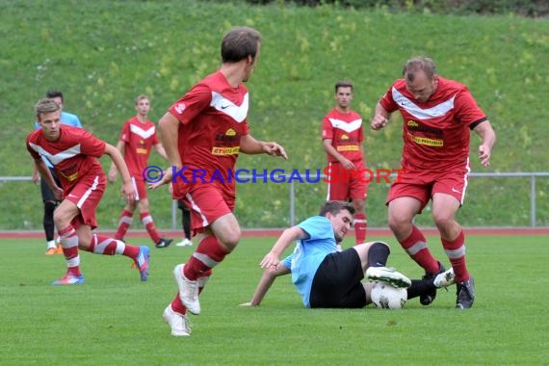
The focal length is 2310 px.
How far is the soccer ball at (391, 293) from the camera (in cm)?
1823.4
